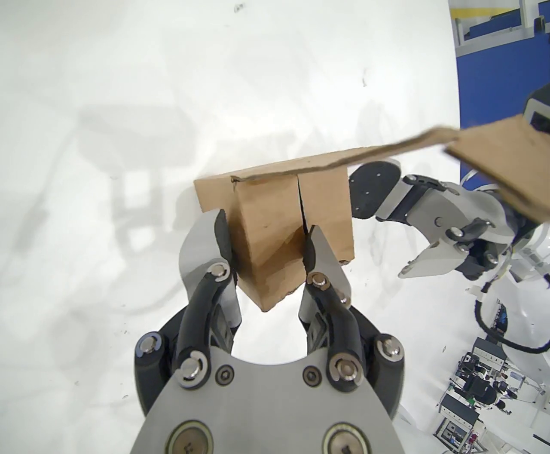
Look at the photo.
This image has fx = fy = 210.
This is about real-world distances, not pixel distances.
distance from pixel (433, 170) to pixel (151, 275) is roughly 47.3 cm
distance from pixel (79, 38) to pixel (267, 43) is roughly 13.5 cm
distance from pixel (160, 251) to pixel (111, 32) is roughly 14.8 cm
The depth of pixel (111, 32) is 11.6 cm.
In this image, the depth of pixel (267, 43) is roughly 16.8 cm.
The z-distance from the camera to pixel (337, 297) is 8.1 cm.
